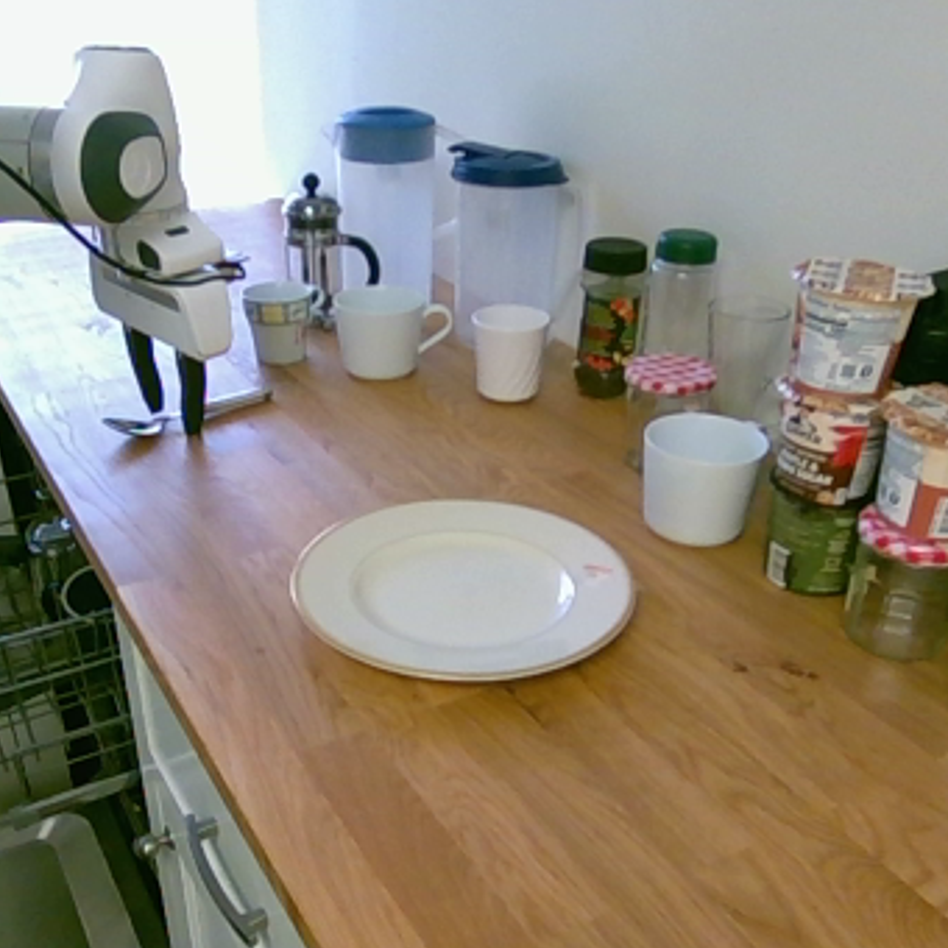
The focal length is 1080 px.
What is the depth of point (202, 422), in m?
1.077
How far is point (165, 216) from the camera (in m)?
0.963
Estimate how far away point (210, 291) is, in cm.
96.8
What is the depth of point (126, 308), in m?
1.059
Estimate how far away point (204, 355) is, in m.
0.987
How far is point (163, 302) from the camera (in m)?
1.002
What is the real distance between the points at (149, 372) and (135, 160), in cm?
27.2
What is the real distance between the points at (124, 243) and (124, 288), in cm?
8.9
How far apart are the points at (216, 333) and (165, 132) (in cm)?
17.2
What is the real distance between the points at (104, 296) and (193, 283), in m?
0.174
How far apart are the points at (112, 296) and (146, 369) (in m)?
0.078
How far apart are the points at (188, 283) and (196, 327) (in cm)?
3.9
